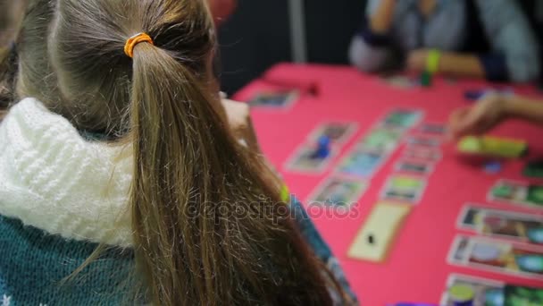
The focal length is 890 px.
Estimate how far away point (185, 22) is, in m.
0.802
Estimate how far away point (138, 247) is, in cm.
78.4
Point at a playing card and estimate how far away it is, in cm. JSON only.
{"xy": [338, 191], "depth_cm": 113.1}
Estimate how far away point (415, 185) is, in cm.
113.0
